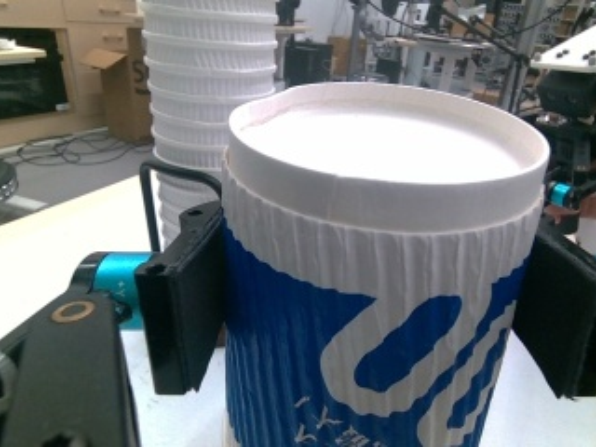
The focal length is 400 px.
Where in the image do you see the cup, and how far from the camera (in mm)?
(377, 280), 62 mm

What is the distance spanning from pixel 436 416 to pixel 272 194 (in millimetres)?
51

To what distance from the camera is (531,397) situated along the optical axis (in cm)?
26.7

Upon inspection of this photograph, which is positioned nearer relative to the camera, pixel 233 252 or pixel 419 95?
pixel 233 252

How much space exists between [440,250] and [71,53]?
9.541ft

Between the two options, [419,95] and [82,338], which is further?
[419,95]

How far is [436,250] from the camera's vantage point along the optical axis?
6.0cm

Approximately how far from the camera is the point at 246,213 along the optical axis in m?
0.07

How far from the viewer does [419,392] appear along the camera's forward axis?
0.231 ft

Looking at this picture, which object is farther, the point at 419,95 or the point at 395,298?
the point at 419,95

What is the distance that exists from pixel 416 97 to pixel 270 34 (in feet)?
0.53

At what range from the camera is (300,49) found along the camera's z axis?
11.950 ft

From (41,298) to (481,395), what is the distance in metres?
0.34

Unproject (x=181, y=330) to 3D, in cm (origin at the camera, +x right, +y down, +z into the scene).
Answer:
(-2.1, 1.9, 7.5)

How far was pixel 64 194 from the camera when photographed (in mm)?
1863

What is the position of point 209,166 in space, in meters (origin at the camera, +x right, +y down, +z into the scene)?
(-0.052, -0.034, 0.245)

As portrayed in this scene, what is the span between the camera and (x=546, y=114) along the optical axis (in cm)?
31.7

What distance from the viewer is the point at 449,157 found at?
0.07 metres
